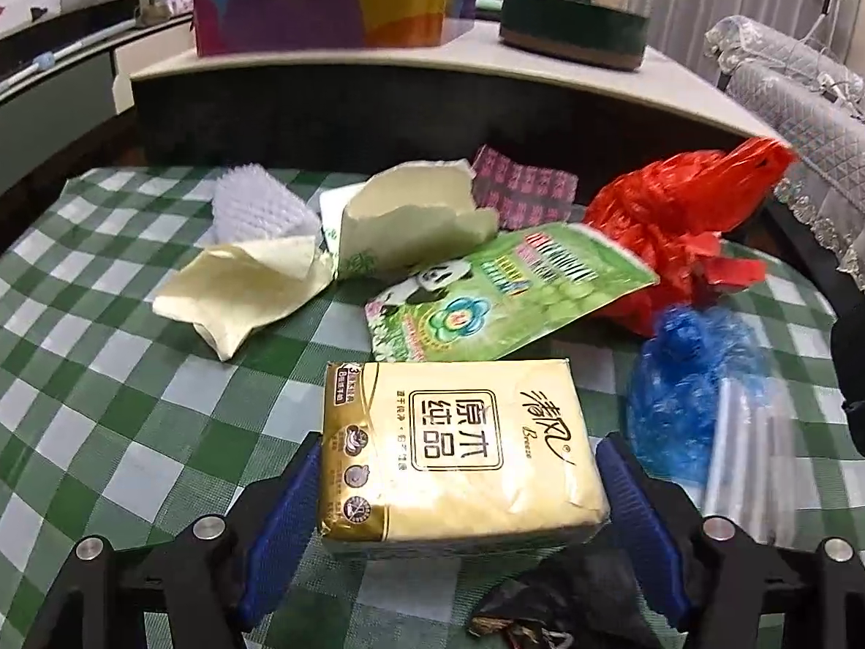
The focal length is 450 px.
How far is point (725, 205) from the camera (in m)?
0.201
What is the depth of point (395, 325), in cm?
20.0
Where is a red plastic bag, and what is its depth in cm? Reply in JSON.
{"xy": [667, 209], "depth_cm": 20.5}
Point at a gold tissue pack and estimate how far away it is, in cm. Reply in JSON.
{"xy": [436, 457], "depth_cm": 10.4}
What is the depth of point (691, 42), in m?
1.661
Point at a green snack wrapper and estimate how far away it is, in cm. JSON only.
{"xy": [529, 282], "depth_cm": 19.6}
